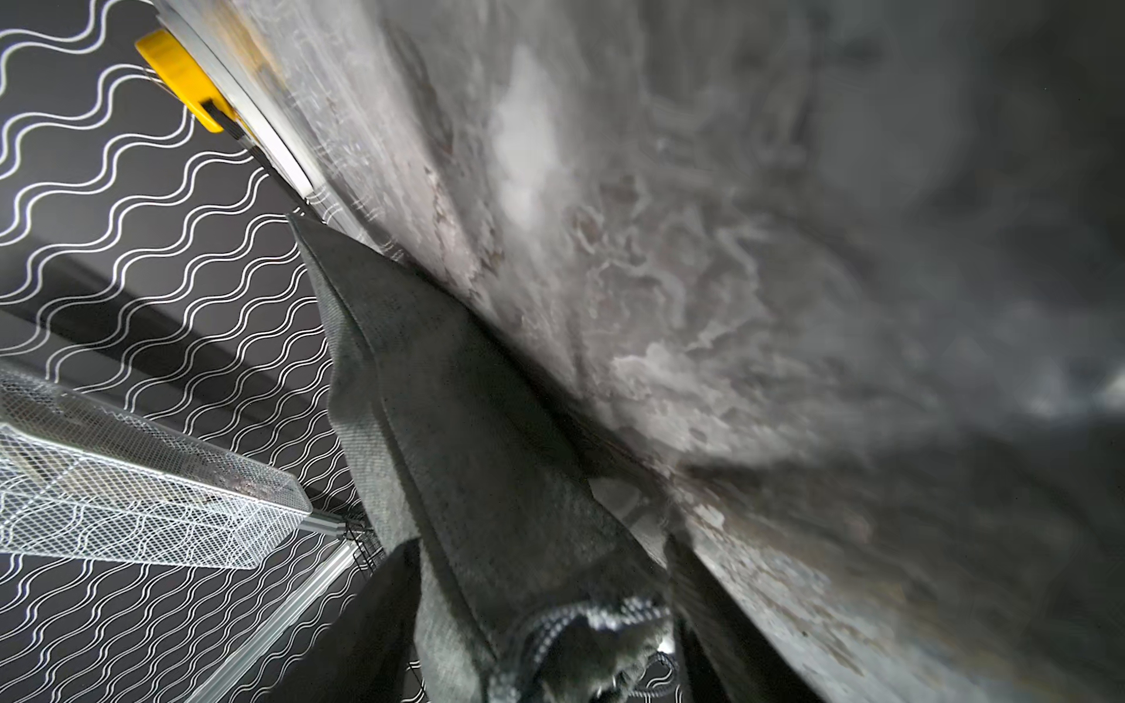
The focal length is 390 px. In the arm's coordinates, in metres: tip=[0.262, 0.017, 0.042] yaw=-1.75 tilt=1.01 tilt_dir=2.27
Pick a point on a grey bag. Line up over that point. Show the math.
Grey bag: pixel (541, 611)
Going straight down, the gripper lands at: (547, 568)
Offset right in the image ≈ 0.005 m
Offset up in the image ≈ 0.001 m
Image right, in the arm's axes = (cos(yaw), sin(yaw)) = (cos(-1.75), sin(-1.75)) = (-0.178, -0.984)
Image up, in the arm's axes = (-sin(yaw), cos(yaw)) = (0.984, -0.178)
Move = offset right · image right + offset up · image up = 0.005 · (-0.178, -0.984) + 0.001 · (0.984, -0.178) = (0.000, -0.005) m
Target = tip + move = (0.262, 0.017) + (0.000, -0.005) = (0.262, 0.012) m
Distance to move = √(0.000² + (-0.005)²) = 0.005 m
Lined up before moving (within 0.02 m)? 0.005 < 0.02, so yes
